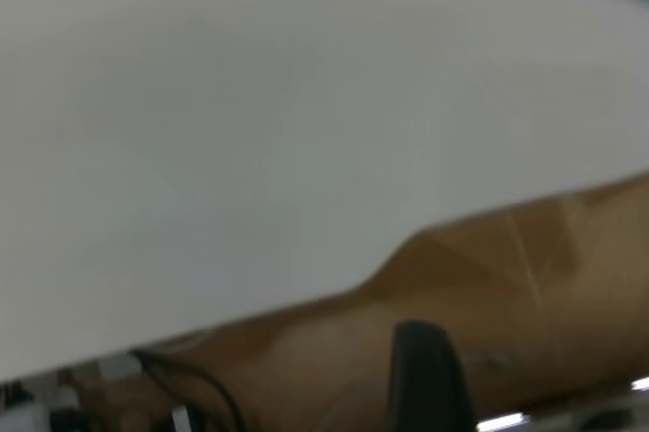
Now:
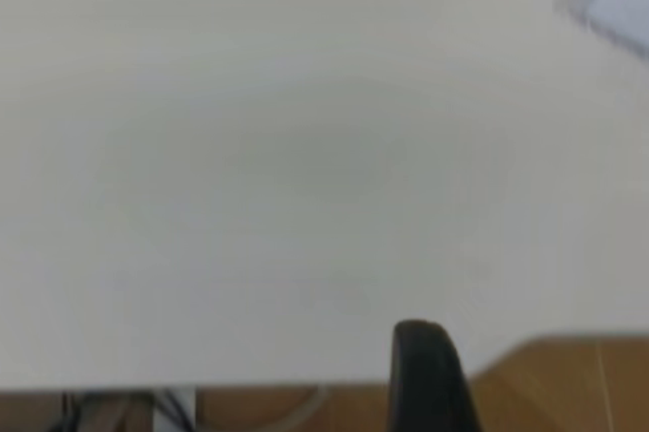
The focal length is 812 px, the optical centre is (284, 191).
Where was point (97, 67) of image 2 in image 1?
out of view
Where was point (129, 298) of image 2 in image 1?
[17, 284]
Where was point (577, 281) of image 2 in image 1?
[451, 164]
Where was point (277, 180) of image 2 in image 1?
[140, 129]
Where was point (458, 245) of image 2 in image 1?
[333, 155]
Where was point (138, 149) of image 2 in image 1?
out of view
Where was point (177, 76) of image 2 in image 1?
[8, 40]
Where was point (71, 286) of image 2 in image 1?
out of view
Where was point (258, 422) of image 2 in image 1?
hidden
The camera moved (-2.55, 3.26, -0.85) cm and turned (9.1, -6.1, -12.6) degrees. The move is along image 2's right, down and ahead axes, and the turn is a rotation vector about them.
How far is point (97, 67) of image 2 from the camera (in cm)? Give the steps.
Match in image 1: out of view, so can't triangulate
Depth ≈ 49.4 cm
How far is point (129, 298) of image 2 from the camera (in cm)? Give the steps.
Match in image 1: (17, 284)
Lens distortion: small
With the camera's turn undone = (17, 284) rotated by (-9.1, 6.1, 12.6) degrees = (76, 361)
Disparity in y = 361 − 298 = 63 px
Pixels from centre = 361 − 191 = 170 px
Depth = (focal length × move down − pixels from centre × move ahead) / disparity = (812 × 3.26 − 170 × (-0.85)) / 63 = (2647.12 − (-144.5)) / 63 = 2791.62 / 63 = 44.3 cm
